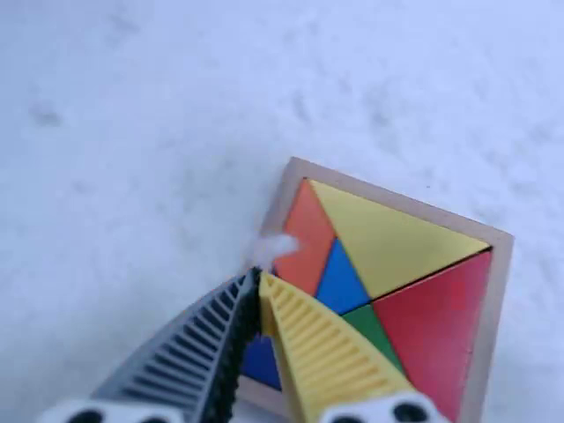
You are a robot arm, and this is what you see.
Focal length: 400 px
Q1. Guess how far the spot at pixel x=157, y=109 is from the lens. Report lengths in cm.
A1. I'd say 23 centimeters.

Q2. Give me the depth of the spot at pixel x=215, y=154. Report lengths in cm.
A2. 22 centimeters, roughly.

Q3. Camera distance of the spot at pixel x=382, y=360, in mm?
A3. The camera is 87 millimeters from the spot at pixel x=382, y=360.

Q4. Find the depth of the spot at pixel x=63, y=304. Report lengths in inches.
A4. 7 inches from the camera.

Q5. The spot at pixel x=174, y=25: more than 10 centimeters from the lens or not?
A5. Yep.

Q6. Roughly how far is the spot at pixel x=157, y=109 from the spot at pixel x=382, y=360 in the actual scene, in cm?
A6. I'd say 19 centimeters.

